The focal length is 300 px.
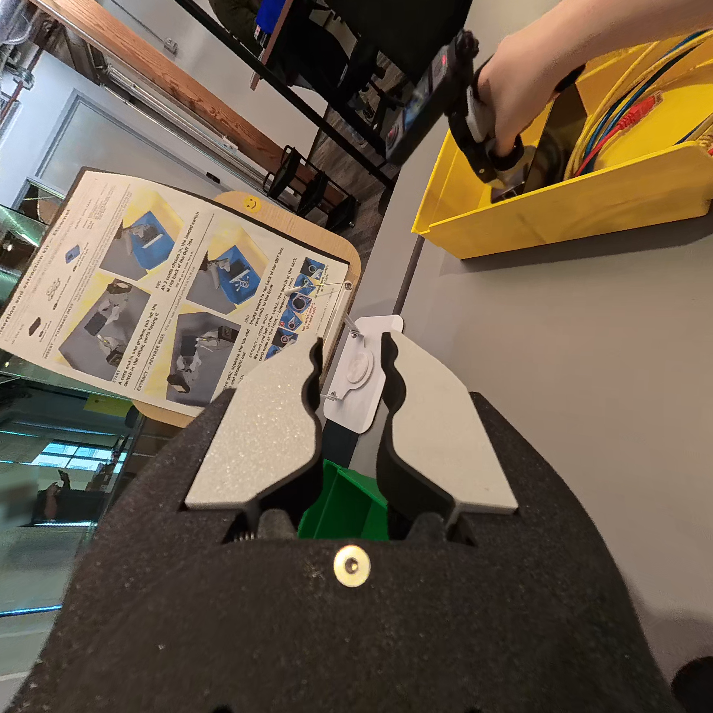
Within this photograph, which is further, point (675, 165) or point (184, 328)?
point (184, 328)

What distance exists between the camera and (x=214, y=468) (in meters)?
0.069

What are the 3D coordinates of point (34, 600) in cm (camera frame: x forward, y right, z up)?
(290.3, -312.7, -237.0)

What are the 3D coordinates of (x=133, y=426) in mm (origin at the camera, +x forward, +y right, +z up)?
(4701, -3505, -1106)

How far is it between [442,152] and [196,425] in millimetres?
517

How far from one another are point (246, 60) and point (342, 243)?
1.758 meters

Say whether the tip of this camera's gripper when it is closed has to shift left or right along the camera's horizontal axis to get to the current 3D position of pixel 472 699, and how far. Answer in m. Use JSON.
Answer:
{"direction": "right", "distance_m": 0.016}

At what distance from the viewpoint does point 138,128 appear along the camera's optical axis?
316.5cm

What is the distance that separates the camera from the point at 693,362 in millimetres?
243

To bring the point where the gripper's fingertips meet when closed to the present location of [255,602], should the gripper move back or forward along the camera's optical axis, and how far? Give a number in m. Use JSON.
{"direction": "back", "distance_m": 0.099}

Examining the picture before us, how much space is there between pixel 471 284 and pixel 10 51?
427.4cm

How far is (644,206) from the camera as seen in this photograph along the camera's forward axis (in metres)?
0.272

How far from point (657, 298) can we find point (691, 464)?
145 mm

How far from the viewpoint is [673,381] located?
248 mm

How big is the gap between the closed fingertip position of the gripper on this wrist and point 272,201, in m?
4.540

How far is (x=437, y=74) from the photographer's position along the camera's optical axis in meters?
0.291

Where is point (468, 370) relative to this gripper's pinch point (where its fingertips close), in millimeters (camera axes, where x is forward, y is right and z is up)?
(258, 152, -27)

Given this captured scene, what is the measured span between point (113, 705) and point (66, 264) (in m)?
0.549

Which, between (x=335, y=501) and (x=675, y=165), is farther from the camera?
(x=335, y=501)

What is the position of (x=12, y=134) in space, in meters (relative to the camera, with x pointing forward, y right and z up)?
(2.669, -3.073, 1.976)

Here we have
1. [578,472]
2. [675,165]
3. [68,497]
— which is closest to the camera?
[675,165]

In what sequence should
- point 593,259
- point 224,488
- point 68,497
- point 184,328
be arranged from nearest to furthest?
1. point 224,488
2. point 593,259
3. point 184,328
4. point 68,497

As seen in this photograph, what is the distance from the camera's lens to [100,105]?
9.810ft

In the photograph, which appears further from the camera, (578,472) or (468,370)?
(468,370)

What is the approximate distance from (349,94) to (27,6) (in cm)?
223.8

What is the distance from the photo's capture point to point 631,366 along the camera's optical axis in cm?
27.2

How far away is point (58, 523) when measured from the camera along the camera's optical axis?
3.581 m
